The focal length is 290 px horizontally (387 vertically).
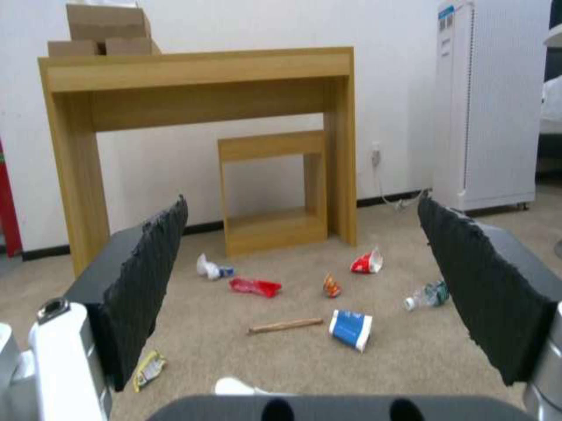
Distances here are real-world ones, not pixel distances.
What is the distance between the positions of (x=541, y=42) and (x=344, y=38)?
3.799 ft

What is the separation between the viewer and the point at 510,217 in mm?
1734

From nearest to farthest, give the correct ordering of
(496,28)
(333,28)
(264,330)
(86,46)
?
(264,330)
(86,46)
(496,28)
(333,28)

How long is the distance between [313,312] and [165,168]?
132.3cm

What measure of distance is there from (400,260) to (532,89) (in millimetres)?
1245

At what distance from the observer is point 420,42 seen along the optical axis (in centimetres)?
215.6

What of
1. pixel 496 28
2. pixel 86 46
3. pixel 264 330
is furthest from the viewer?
pixel 496 28

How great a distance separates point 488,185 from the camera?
1747 millimetres

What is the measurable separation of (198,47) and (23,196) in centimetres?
126.7

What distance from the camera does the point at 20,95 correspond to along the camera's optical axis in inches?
64.15

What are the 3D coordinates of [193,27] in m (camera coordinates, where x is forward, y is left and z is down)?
(1.799, 0.575, -0.882)

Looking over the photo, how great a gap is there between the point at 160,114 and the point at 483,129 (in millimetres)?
1901

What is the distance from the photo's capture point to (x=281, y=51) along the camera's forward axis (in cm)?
134.1

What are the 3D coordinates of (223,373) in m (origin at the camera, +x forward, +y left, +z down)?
(0.802, 0.170, 0.351)

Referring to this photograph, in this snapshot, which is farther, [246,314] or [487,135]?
[487,135]

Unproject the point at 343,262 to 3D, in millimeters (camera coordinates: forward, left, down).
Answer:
(1380, -300, 192)

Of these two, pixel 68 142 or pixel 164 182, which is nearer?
pixel 68 142

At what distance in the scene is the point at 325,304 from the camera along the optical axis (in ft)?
3.503

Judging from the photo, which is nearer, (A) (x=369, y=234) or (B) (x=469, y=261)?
(B) (x=469, y=261)

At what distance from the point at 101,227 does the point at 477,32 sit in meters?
2.243

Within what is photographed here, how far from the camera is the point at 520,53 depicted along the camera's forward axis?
1.646 metres

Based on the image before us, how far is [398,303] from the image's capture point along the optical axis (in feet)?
3.388

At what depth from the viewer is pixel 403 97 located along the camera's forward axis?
2181mm
